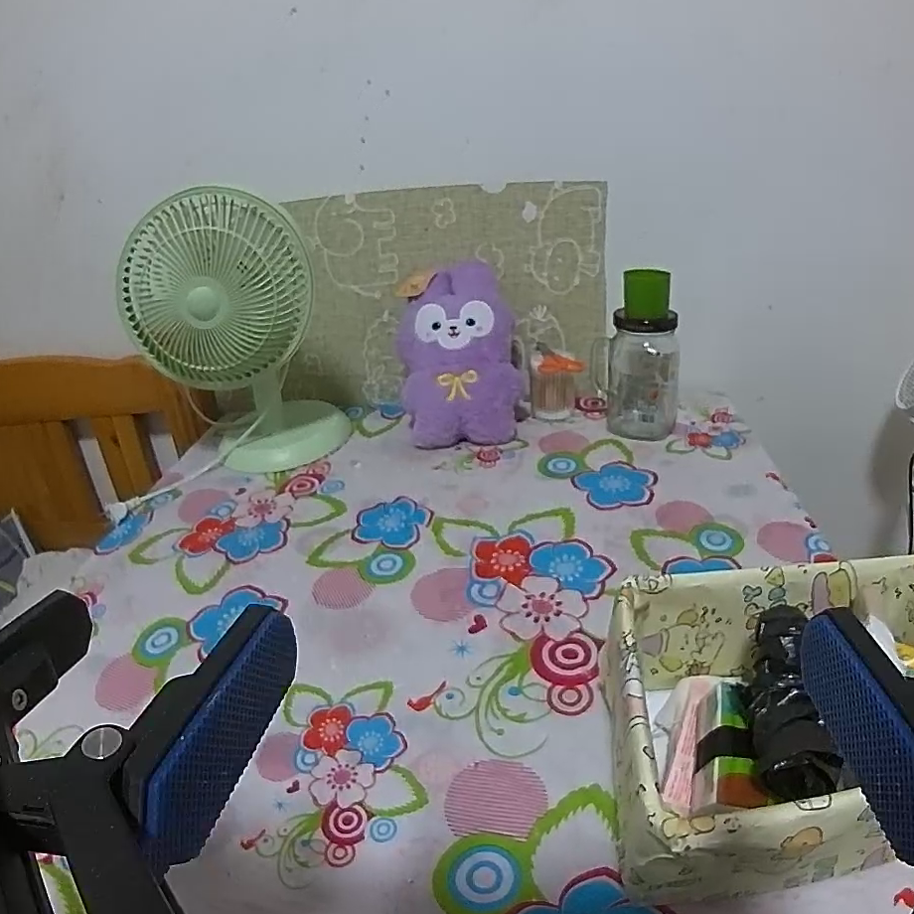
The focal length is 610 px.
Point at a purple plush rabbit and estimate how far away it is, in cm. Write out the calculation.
Position in the image: (454, 337)
Endpoints: (403, 362), (510, 349)
Apparent size = sqrt((510 - 403)**2 + (362 - 349)**2) = 108 px
True size ~ 12.5 cm
Distance from the camera = focal length * true size / apparent size = 610 * 12.5 / 108 = 70.6 cm
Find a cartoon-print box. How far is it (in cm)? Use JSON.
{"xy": [691, 624], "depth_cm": 33.3}
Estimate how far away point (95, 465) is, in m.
0.831
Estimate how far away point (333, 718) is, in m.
0.349
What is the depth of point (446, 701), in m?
0.369
